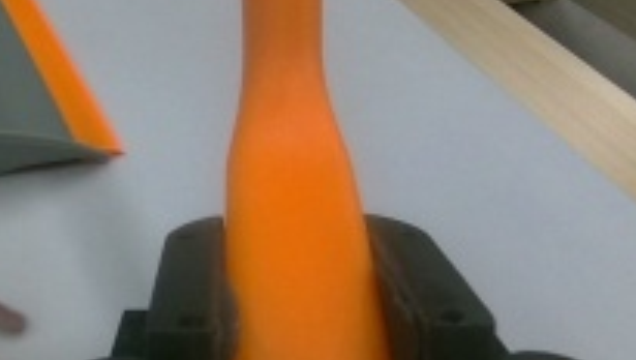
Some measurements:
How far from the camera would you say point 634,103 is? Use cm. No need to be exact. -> 37
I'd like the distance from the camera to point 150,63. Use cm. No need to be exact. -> 28
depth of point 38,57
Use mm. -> 253
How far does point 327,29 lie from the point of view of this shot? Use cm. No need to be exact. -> 32
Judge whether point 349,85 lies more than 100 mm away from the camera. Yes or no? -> yes
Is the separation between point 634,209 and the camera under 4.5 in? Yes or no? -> no
